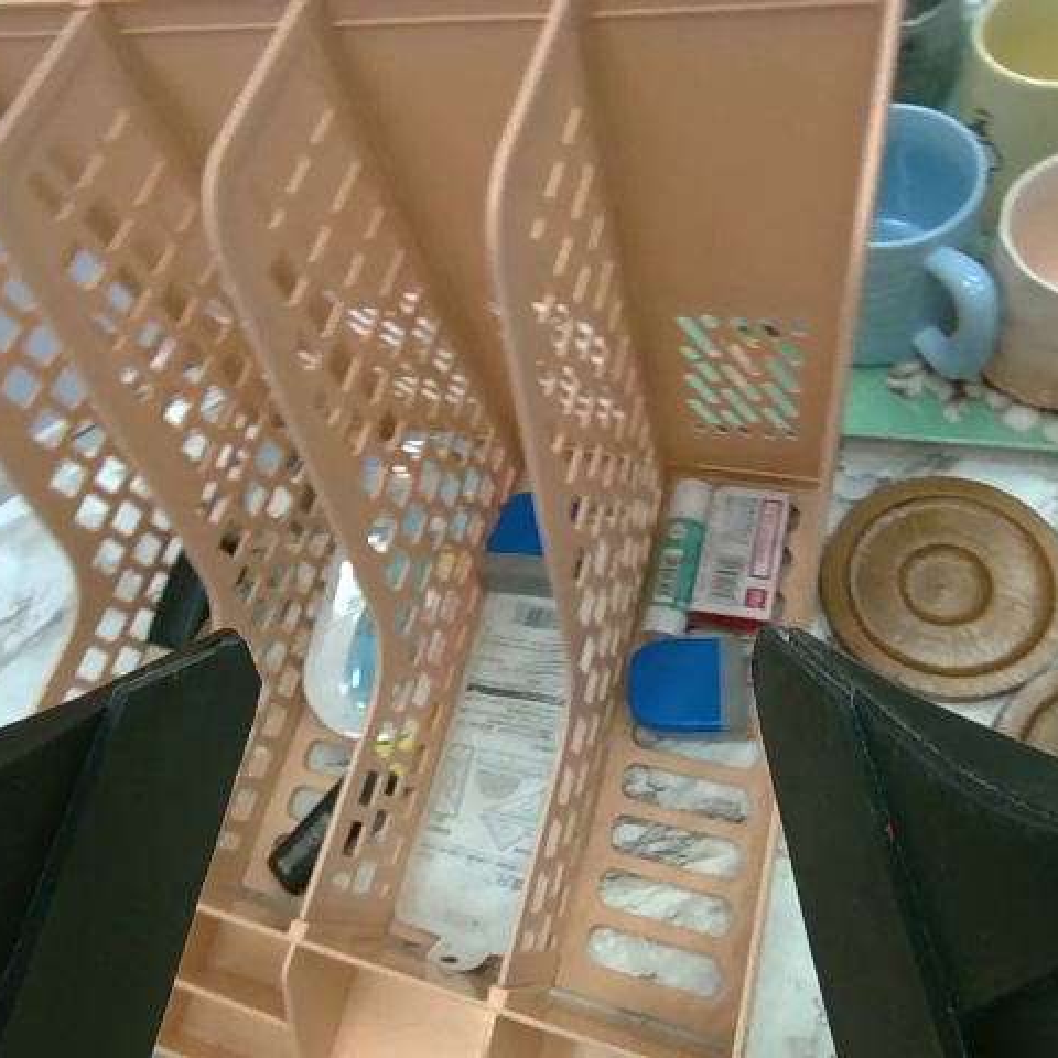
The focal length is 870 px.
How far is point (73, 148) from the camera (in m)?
0.274
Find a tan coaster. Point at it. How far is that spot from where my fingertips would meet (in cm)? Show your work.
Where the fingertips would meet: at (501, 648), depth ≈ 14.9 cm
Tan coaster: at (948, 585), depth ≈ 40.0 cm
Forward = object depth − fingertip depth = 40.0 − 14.9 = 25.1 cm
Right of the fingertips ≈ 19.5 cm
Down from the fingertips ≈ 0.2 cm
Distance = √(forward² + right² + down²) = √(25.1² + 19.5² + 0.2²) = 31.8 cm
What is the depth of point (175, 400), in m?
0.345
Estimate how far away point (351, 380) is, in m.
0.302
